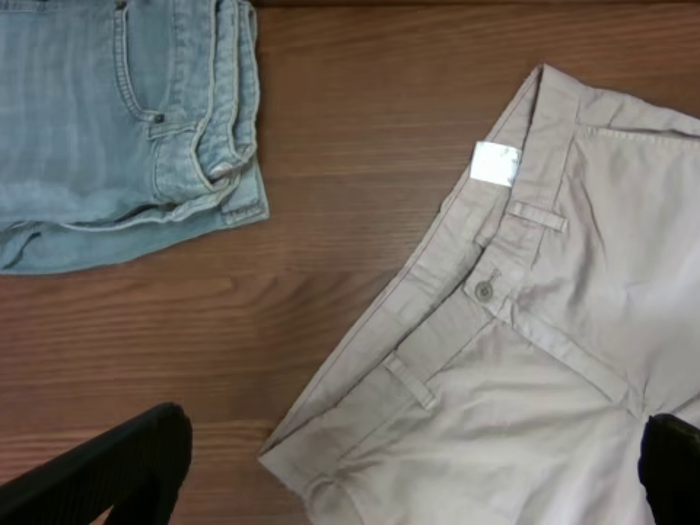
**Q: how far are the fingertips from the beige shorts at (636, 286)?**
roughly 400 mm

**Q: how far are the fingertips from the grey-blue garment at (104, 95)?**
roughly 429 mm

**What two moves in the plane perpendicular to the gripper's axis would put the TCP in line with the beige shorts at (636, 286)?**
202 mm to the right; 140 mm down

